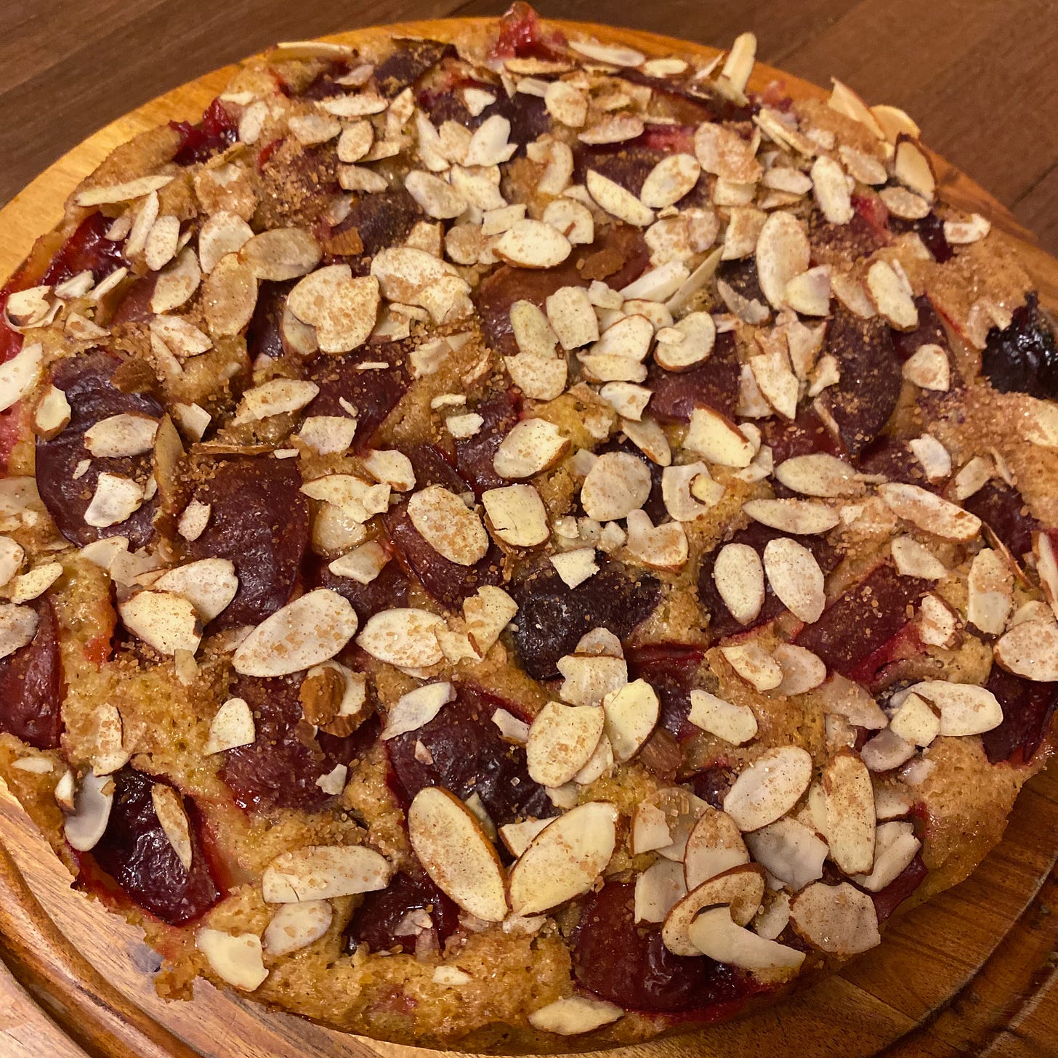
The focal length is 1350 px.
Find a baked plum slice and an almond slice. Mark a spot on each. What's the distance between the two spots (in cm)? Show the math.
Baked plum slice: at (72, 450), depth ≈ 25.6 cm
Almond slice: at (324, 873), depth ≈ 23.4 cm
Difference across the image ≈ 9.0 cm
Depth difference = 25.6 − 23.4 = 2.2 cm
Distance = √(difference across the image² + depth difference²) = √(9.0² + 2.2²) = 9.3 cm
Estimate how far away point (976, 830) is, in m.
0.255
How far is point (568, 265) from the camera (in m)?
0.288
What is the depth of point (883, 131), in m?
0.325
